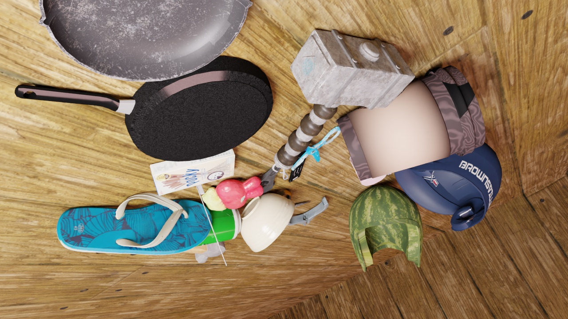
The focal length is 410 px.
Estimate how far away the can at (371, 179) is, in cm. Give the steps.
Edges: (349, 158), (385, 176)
True size parallel to the image plane ≈ 9.9 cm
Size in pixels = √((385 − 349)² + (176 − 158)²) = 40 px
Depth = focal length × true size ÷ size in pixels = 410 × 9.9 ÷ 40 = 101.5 cm
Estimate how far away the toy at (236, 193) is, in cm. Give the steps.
Edges: (202, 197), (263, 191)
True size parallel to the image plane ≈ 13.2 cm
Size in pixels = √((263 − 202)² + (197 − 191)²) = 61 px
Depth = focal length × true size ÷ size in pixels = 410 × 13.2 ÷ 61 = 88.7 cm
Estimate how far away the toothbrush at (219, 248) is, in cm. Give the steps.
Edges: (200, 184), (210, 256)
True size parallel to the image plane ≈ 14.1 cm
Size in pixels = √((210 − 200)² + (256 − 184)²) = 73 px
Depth = focal length × true size ÷ size in pixels = 410 × 14.1 ÷ 73 = 79.2 cm
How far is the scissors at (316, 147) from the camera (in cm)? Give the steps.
Edges: (291, 169), (339, 127)
True size parallel to the image plane ≈ 13.1 cm
Size in pixels = √((339 − 291)² + (169 − 127)²) = 64 px
Depth = focal length × true size ÷ size in pixels = 410 × 13.1 ÷ 64 = 83.9 cm
